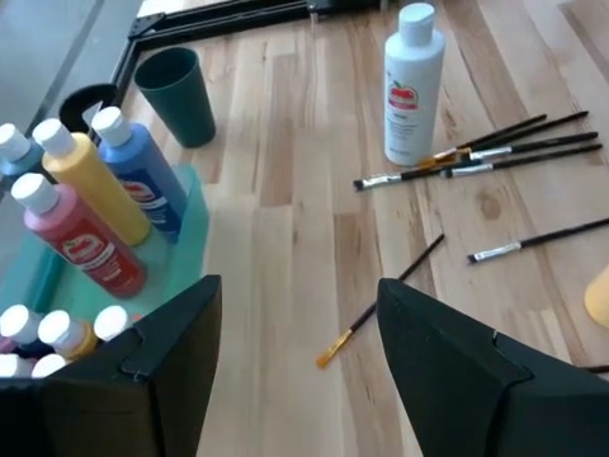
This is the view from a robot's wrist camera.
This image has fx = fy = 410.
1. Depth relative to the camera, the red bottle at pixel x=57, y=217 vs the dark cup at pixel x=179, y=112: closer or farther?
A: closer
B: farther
A
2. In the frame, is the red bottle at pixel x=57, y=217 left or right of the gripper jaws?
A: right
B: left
B
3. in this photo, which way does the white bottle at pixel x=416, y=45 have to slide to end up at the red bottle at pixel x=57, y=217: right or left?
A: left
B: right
A
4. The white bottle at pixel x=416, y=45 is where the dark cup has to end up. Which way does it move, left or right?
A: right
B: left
A
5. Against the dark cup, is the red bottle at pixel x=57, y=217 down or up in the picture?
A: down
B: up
A
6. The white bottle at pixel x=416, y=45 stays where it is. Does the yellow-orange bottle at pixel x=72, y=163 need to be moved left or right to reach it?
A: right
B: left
A
